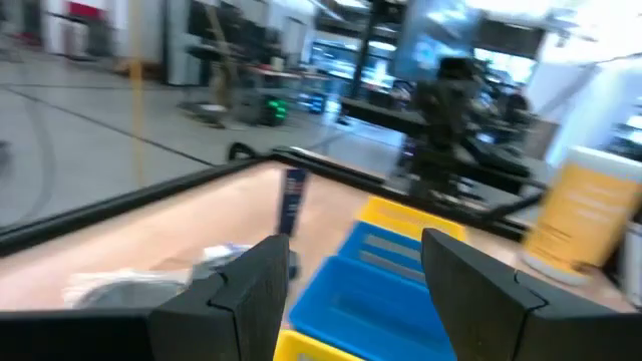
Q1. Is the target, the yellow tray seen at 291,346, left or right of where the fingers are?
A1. left

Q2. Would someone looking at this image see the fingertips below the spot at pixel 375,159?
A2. yes

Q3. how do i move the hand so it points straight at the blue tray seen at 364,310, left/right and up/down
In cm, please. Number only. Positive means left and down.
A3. (-3.2, +18.3)

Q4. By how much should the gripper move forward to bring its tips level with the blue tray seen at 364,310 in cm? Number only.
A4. 17.5

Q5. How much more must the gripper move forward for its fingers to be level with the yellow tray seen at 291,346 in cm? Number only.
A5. 7.6

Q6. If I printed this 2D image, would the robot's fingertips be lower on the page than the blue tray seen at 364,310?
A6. no

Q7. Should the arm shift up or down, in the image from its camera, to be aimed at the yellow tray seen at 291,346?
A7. down

